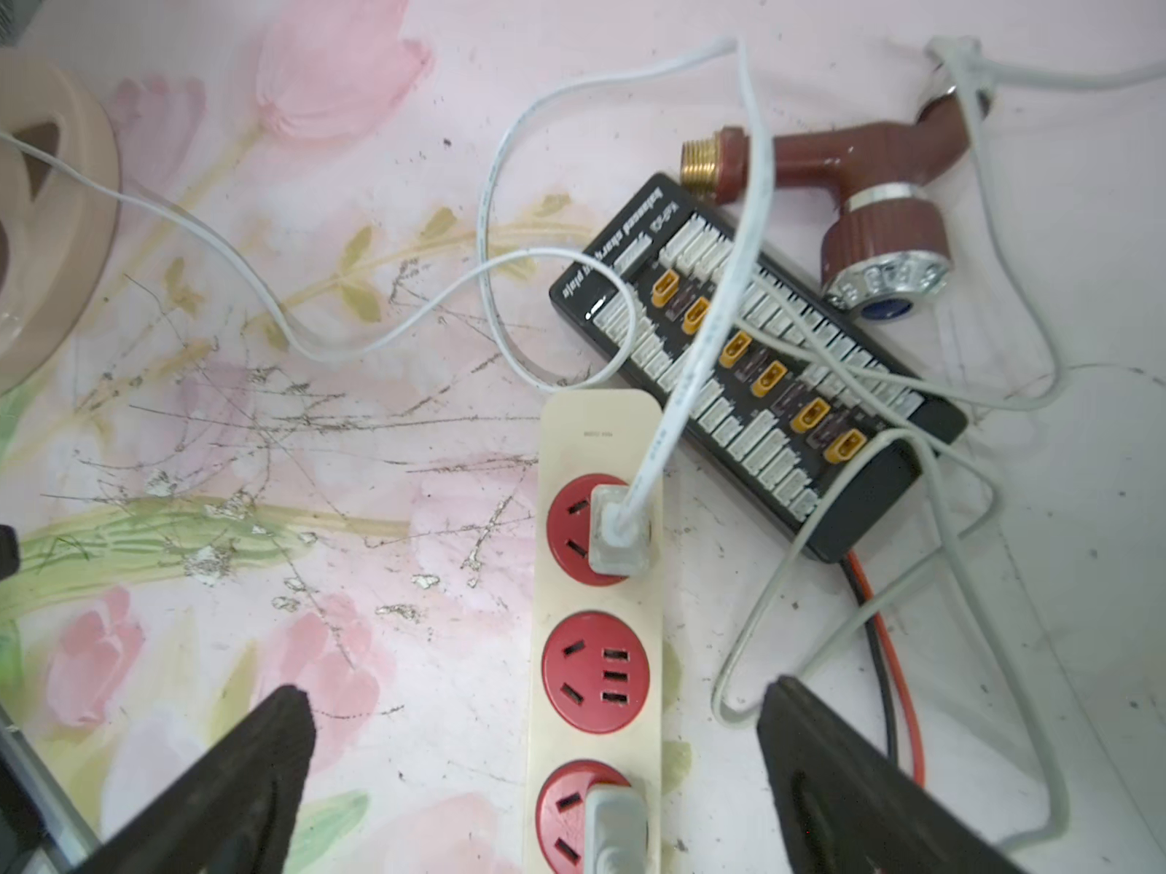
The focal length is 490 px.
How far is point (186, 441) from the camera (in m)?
0.258
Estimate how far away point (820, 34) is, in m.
0.216
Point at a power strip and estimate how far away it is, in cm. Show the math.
Location: (597, 620)
Edge pixels: (532, 631), (661, 632)
Size in the image = sqrt((661 - 532)^2 + (632 - 631)^2) = 129 px
Real size ≈ 4.5 cm
Distance from the camera = focal length * real size / size in the image = 490 * 4.5 / 129 = 17.1 cm
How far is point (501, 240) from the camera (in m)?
0.235
